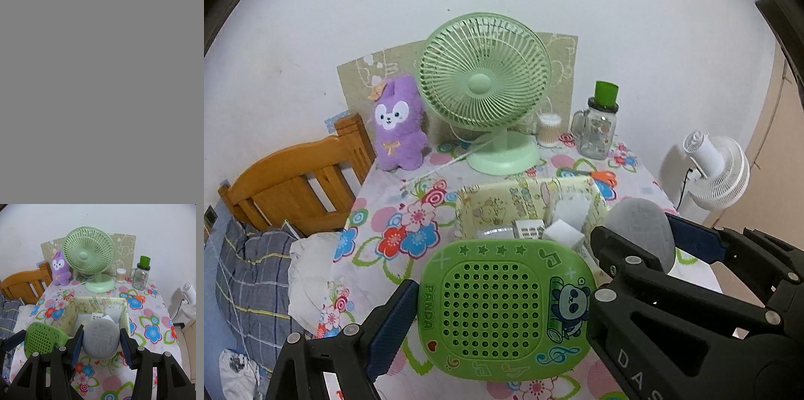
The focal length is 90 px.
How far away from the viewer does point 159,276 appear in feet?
1.800

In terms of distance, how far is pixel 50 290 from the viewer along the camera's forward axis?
53.5 cm

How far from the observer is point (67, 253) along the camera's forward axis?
0.327 metres

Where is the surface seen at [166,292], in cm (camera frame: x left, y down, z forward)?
(-57.7, -8.8, 63.0)

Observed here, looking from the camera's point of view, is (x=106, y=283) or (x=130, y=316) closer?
(x=130, y=316)

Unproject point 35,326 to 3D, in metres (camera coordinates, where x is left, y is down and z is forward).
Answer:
(0.100, 0.037, 0.120)

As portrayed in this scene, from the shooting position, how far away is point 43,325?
0.119 m

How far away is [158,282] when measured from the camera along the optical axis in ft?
1.905

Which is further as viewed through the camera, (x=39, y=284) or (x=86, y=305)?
(x=39, y=284)

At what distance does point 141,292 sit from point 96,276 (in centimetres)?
26.4

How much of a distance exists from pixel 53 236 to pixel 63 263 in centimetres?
21.0

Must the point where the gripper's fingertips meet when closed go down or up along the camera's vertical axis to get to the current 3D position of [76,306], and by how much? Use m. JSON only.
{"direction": "up", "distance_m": 0.027}

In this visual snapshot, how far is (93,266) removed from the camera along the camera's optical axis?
34.6 centimetres

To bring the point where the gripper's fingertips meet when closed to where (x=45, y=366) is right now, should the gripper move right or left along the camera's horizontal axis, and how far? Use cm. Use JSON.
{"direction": "left", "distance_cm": 5.7}

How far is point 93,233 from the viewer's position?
25.2cm

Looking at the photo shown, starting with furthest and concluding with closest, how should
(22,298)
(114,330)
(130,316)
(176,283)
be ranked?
(22,298) → (176,283) → (130,316) → (114,330)

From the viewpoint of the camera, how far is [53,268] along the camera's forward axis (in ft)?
1.643

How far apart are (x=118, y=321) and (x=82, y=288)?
0.975ft

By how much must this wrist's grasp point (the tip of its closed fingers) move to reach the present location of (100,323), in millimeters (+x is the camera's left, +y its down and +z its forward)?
(3, -18, -17)

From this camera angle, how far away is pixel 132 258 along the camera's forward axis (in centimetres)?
50.1

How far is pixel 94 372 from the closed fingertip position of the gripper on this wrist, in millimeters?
198

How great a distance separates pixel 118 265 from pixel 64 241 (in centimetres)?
36.3

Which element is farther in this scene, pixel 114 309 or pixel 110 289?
pixel 110 289

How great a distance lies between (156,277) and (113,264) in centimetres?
32.6

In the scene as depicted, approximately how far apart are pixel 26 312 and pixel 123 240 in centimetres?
75.7

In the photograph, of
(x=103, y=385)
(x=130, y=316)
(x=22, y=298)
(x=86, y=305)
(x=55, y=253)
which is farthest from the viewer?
(x=22, y=298)

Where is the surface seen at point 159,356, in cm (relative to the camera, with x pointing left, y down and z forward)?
(-5.7, 5.0, 6.1)
